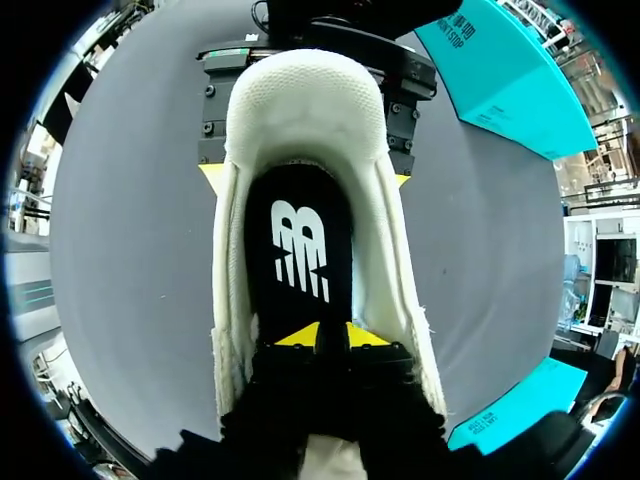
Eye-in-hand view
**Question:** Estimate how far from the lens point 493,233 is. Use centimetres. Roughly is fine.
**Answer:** 18

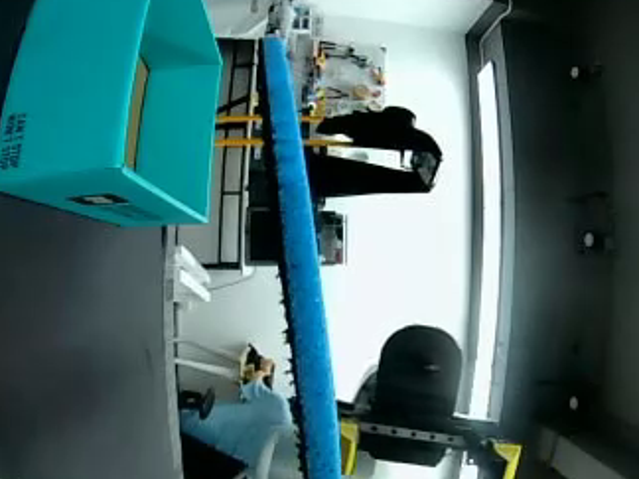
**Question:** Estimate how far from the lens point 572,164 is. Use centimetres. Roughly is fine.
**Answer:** 300

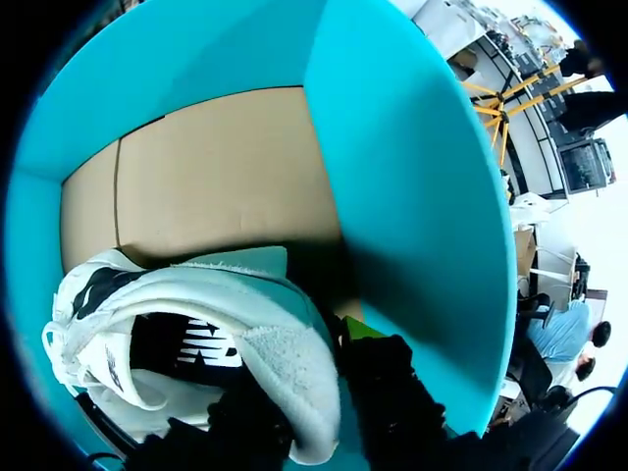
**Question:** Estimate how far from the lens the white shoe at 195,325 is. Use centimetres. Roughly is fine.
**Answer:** 9

